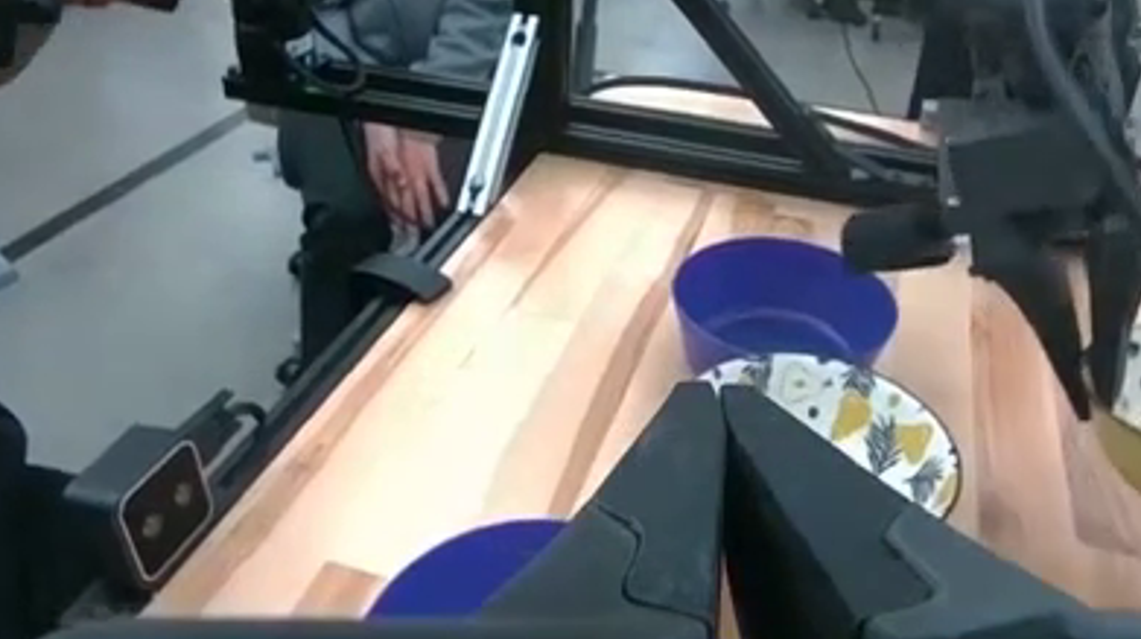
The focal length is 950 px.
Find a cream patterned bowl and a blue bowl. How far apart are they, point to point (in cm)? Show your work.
Cream patterned bowl: pixel (844, 401), depth ≈ 43.3 cm
Blue bowl: pixel (774, 299), depth ≈ 54.0 cm
Gap in the image plane ≈ 4.4 cm
Depth gap = 54.0 − 43.3 = 10.7 cm
Distance = √(gap in the image plane² + depth gap²) = √(4.4² + 10.7²) = 11.6 cm
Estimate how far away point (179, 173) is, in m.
2.312
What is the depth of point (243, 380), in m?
1.676
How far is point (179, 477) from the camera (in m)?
0.370
